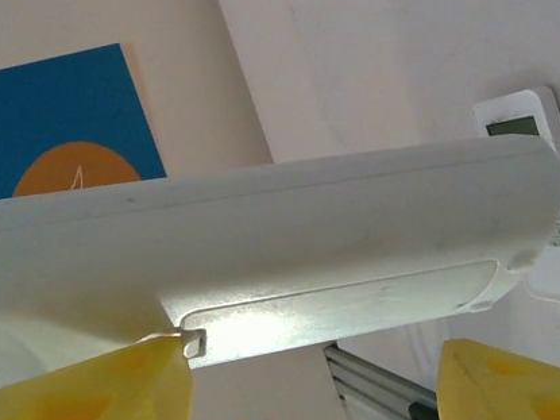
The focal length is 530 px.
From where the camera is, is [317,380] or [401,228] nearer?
[401,228]

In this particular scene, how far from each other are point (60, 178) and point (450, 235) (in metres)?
0.641

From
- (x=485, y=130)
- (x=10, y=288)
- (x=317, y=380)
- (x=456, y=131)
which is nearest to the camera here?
(x=10, y=288)

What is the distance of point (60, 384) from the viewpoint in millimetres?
76

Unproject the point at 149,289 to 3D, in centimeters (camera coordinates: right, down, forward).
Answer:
(-1.9, 1.2, 8.2)

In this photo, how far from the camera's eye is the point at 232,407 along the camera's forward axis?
72.4 centimetres

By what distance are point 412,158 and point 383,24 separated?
33.6 cm

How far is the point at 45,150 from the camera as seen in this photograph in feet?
2.139

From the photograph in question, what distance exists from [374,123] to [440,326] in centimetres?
19.0

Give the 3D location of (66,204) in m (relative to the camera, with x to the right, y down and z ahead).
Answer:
(-0.032, -0.001, 0.081)

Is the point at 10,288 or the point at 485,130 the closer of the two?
the point at 10,288

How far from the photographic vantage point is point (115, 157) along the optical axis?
681 millimetres

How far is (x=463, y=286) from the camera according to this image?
0.338ft

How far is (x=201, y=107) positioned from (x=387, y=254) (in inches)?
26.03

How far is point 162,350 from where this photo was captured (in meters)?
0.086

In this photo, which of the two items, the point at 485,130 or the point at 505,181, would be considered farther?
the point at 485,130

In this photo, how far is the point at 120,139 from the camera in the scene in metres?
0.683

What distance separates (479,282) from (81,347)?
2.87 inches

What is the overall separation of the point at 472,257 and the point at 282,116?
0.545m

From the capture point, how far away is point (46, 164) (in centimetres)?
65.2

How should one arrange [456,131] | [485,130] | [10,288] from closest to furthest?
[10,288], [485,130], [456,131]

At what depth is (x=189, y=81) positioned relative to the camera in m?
0.717

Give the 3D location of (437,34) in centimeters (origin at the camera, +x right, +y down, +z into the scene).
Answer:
(10.7, -11.9, 34.7)
